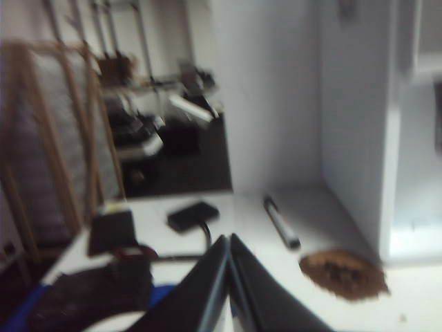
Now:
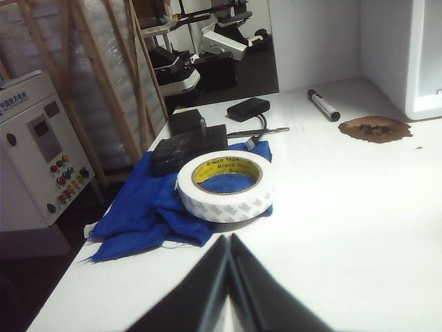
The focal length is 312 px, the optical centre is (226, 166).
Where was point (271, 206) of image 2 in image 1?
out of view
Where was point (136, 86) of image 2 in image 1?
[88, 151]
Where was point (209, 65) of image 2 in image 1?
[174, 133]
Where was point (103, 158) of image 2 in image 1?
[38, 227]
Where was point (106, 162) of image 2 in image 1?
[42, 232]
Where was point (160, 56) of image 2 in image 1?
[122, 121]
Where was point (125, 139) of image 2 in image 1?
[66, 210]
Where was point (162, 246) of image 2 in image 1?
out of view
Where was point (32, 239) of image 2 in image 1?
out of view
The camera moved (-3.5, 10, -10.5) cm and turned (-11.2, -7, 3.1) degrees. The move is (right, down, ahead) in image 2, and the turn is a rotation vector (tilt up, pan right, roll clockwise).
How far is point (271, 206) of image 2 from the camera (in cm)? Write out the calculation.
Match in image 1: out of view, so can't triangulate
Estimated depth ≈ 37.0 cm
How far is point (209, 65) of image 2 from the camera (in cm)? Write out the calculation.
Match in image 1: (174, 133)
Lens distortion: small
Corrected for the turn = (174, 133) rotated by (11.2, 7, -3.1) degrees = (208, 72)
Parallax in y = 72 − 65 = 7 px, too small to triangulate
Estimated depth ≈ 342.3 cm
